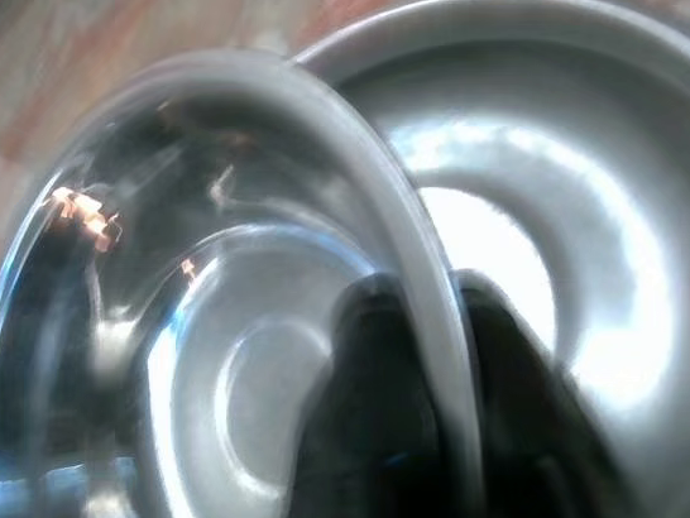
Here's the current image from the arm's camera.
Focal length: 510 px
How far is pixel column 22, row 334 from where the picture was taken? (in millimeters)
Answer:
137
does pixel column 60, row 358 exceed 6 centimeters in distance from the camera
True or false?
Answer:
True
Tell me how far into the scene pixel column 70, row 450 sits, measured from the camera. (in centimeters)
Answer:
14.2
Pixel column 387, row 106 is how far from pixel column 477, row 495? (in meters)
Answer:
0.120
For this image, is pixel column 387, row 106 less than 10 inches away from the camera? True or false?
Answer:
True
